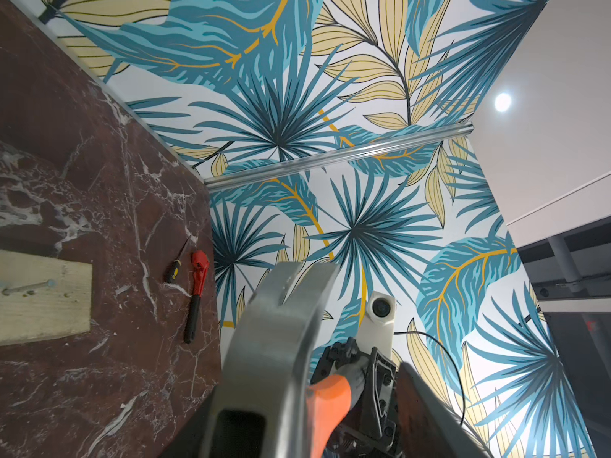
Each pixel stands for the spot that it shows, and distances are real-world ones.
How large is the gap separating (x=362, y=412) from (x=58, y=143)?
50.8 cm

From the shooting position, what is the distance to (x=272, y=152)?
2.797 ft

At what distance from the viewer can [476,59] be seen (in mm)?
649

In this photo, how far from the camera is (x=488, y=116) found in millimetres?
881

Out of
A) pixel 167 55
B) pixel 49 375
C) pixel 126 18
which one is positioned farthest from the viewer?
pixel 167 55

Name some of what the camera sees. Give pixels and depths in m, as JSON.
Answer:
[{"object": "screwdriver", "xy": [176, 265], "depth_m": 0.604}]

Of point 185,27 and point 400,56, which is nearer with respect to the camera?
point 185,27

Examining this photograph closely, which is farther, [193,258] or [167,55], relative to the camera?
[193,258]

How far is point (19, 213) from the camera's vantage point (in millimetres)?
323

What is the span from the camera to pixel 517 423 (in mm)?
642

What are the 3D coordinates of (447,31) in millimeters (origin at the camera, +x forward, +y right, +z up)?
(564, 325, 422)

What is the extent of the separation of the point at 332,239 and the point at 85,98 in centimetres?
64.4

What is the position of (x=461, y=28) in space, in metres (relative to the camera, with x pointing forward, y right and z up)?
(0.562, 0.357, 0.428)

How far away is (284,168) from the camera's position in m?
0.92

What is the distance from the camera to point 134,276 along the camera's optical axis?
0.48 m

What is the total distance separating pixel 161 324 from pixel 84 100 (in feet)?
1.29

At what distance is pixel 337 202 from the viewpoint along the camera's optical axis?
873mm

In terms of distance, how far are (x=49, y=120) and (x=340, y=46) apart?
52.0cm
